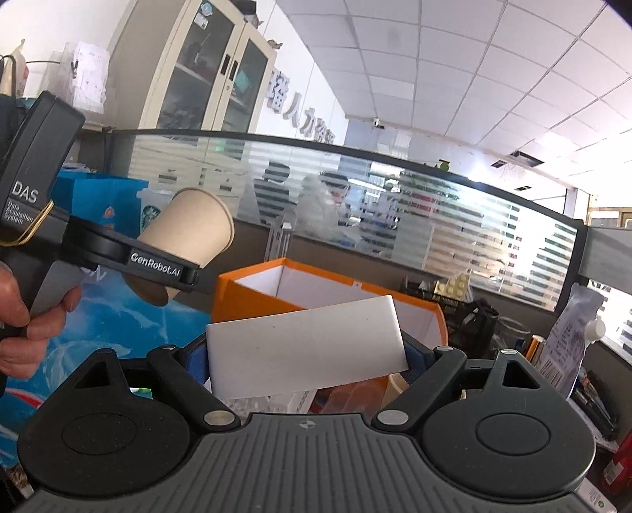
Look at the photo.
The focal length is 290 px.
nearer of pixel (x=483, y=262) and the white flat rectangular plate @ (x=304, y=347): The white flat rectangular plate @ (x=304, y=347)
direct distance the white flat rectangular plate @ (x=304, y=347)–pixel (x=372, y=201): 54 cm
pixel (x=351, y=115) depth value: 459 cm
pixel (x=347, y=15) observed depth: 184 cm
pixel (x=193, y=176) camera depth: 74 cm
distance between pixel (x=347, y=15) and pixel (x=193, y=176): 227 cm
